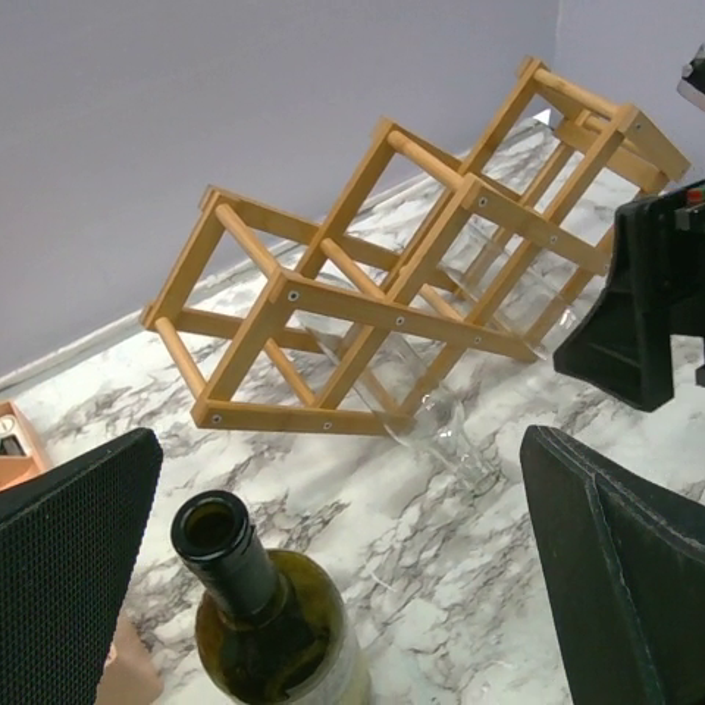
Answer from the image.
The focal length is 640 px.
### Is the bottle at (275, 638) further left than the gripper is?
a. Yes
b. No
a. Yes

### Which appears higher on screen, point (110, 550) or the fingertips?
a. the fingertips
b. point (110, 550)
a. the fingertips

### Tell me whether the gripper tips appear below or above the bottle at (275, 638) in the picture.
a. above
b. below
a. above

